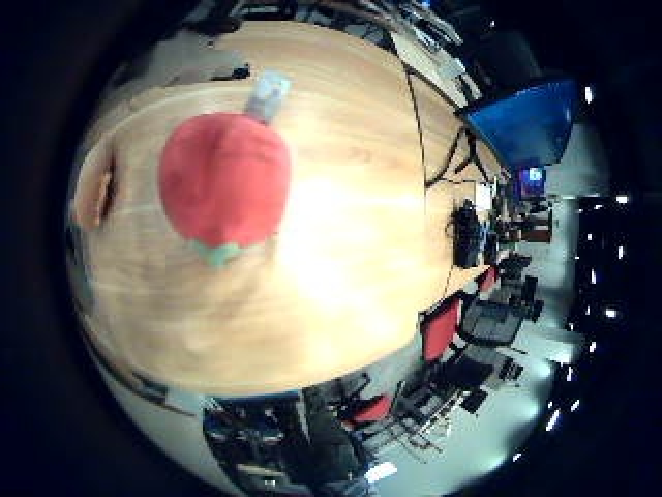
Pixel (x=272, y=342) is 0.0cm above the tabletop.
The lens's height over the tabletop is 19.5cm.
